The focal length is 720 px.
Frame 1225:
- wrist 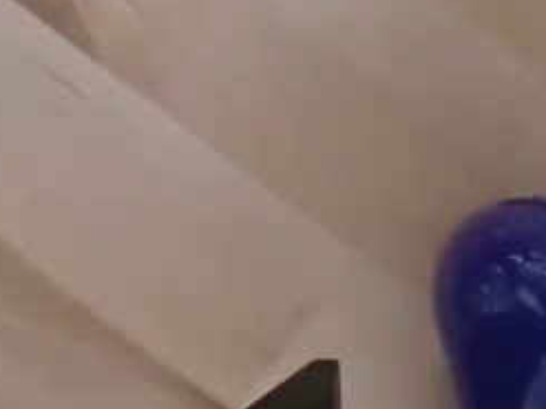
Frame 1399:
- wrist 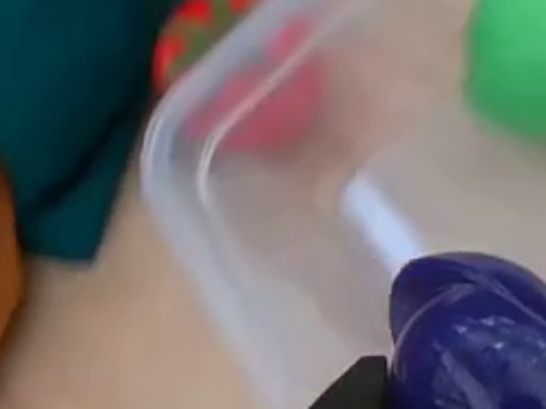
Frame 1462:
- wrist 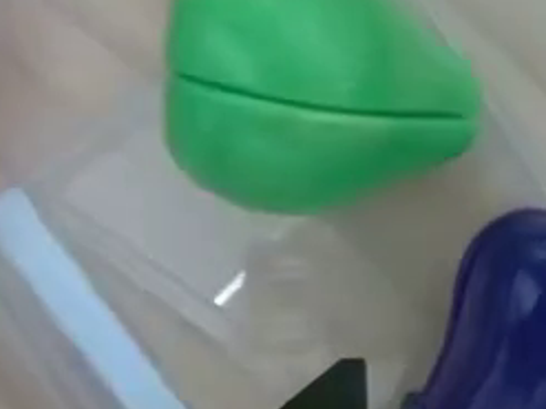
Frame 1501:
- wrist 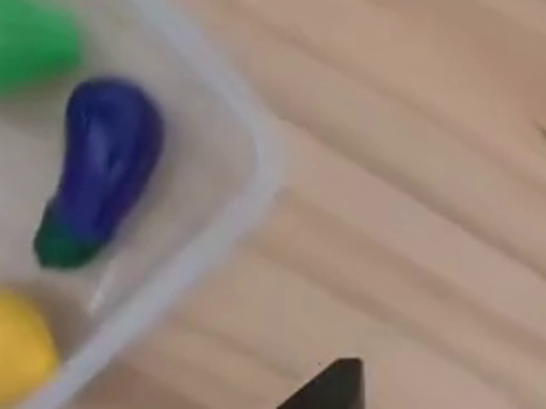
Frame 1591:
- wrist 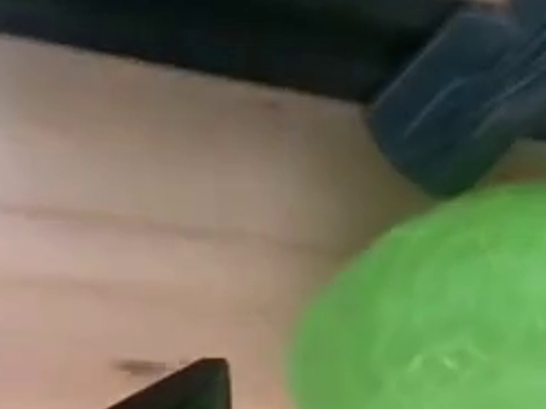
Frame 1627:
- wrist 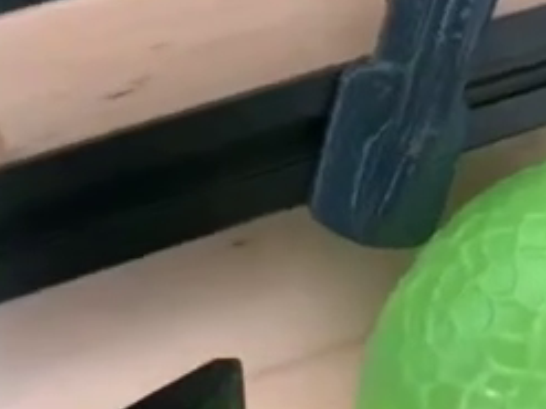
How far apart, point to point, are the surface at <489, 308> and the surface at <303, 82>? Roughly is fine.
2 inches.
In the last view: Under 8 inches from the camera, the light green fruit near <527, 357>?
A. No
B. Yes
B
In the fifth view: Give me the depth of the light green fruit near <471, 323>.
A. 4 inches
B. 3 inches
A
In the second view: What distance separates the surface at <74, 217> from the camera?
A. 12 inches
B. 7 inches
A
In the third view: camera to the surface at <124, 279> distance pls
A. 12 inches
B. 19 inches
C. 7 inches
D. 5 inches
C
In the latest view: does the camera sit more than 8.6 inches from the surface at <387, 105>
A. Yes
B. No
B
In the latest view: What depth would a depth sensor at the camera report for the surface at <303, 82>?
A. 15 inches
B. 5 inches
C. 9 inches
B
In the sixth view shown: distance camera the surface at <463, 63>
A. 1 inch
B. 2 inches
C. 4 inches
C
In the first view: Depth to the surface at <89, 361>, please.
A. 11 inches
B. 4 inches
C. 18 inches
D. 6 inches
D
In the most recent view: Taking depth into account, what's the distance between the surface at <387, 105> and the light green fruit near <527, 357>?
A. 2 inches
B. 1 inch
A
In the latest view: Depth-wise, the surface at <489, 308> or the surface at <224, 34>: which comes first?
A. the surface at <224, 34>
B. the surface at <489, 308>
B
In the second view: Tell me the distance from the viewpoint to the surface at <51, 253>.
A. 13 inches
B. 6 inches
A
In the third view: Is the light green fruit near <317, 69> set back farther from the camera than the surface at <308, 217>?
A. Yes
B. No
B
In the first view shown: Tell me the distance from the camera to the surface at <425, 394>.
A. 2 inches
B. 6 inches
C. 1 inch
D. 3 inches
B
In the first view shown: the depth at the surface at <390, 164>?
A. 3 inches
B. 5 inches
B
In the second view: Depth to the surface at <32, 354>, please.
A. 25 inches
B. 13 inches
B
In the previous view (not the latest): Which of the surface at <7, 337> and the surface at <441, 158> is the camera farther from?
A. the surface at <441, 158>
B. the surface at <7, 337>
B
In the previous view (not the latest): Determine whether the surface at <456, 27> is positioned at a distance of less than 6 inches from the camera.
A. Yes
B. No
A
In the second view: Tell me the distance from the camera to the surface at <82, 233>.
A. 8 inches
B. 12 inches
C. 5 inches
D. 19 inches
B
